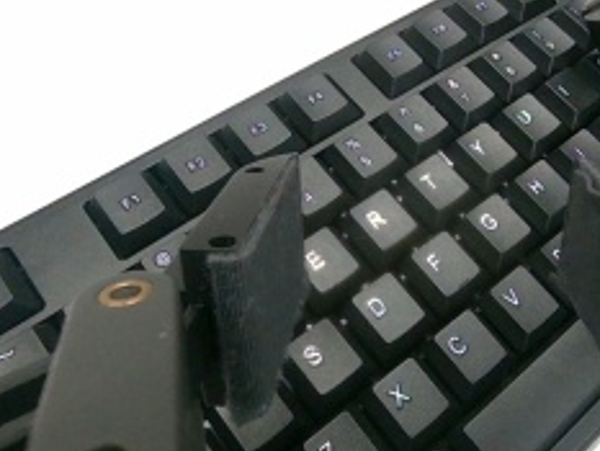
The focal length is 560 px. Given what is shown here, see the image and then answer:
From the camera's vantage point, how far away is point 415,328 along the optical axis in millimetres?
128

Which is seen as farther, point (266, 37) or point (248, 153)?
point (266, 37)

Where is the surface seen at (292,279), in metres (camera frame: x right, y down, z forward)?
(-0.001, 0.010, 0.106)

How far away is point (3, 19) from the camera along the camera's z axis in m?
0.21

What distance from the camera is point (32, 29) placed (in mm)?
203

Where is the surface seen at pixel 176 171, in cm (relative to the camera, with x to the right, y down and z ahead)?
(-3.0, -1.3, 14.9)

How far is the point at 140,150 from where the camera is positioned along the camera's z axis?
0.18m

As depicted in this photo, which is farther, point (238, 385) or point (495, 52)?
point (495, 52)

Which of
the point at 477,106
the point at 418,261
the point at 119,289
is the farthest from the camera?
the point at 477,106

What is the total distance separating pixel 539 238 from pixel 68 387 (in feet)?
0.38

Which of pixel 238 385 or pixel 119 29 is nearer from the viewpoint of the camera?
pixel 238 385

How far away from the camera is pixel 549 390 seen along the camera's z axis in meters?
0.12

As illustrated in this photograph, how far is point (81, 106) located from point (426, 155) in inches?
4.23

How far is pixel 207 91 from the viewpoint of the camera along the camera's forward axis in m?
0.19

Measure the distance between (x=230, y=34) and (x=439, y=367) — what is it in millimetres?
136

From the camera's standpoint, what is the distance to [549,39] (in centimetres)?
16.9

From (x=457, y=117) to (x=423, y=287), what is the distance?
0.06 metres

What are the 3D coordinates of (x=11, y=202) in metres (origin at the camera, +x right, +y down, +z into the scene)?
(-0.078, -0.006, 0.170)

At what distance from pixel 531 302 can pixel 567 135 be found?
59mm

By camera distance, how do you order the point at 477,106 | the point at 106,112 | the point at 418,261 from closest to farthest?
the point at 418,261
the point at 477,106
the point at 106,112

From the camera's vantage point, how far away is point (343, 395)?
12.4 cm

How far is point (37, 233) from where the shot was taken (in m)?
0.15

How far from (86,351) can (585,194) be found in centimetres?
8.3
